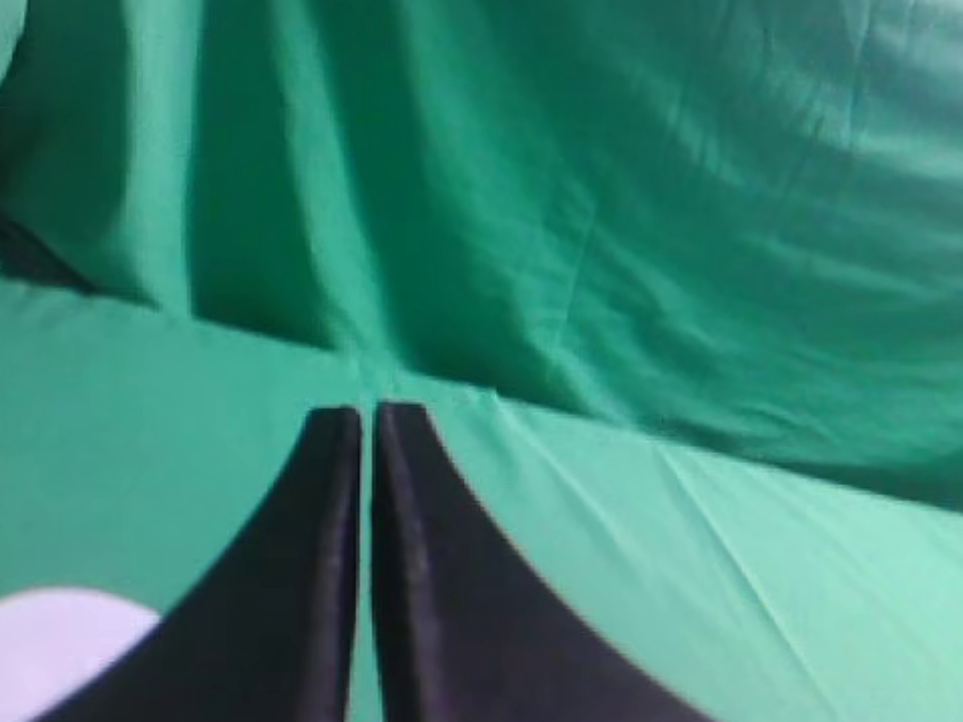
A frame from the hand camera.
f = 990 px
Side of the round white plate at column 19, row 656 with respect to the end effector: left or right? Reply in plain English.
The lateral correction needed for the round white plate at column 19, row 656 is to the left.
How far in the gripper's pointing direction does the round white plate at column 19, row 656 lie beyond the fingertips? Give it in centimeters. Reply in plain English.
Along where the gripper points, the separation between its tips and the round white plate at column 19, row 656 is 17.7 cm.
